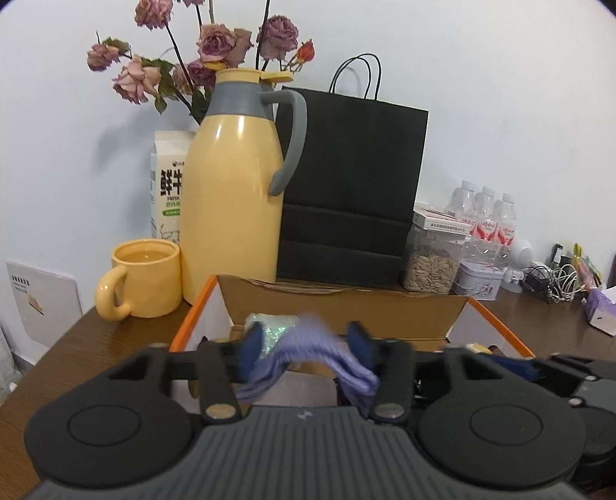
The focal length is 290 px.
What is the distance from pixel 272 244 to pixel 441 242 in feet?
0.978

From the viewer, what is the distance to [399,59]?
480mm

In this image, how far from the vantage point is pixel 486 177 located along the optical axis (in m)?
0.564

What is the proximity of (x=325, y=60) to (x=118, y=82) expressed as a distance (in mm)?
397

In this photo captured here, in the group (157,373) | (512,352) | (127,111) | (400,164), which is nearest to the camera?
(157,373)

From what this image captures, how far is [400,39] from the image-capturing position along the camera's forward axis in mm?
462

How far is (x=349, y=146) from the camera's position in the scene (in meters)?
0.447

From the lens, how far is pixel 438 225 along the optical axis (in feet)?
1.435

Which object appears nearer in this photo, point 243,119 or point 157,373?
point 157,373

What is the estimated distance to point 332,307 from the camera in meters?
0.331

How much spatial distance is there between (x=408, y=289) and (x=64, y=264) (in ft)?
2.961

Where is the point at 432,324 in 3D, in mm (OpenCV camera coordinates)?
(168, 90, 352)

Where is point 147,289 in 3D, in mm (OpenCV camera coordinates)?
(-194, 40, 311)

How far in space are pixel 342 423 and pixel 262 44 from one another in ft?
1.442

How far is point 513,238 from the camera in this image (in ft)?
1.823

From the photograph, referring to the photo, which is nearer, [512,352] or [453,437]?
[453,437]

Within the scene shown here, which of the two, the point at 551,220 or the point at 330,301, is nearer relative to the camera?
the point at 330,301

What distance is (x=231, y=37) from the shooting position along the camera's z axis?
11.46 inches

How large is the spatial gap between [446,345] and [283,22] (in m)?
0.511

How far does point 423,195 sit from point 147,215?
0.620 metres

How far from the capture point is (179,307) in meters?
0.361

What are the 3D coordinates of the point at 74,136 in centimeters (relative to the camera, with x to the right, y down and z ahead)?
(-59.0, -30.8, 50.6)

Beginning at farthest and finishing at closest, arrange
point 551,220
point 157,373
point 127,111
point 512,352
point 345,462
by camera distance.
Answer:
point 551,220, point 127,111, point 512,352, point 157,373, point 345,462
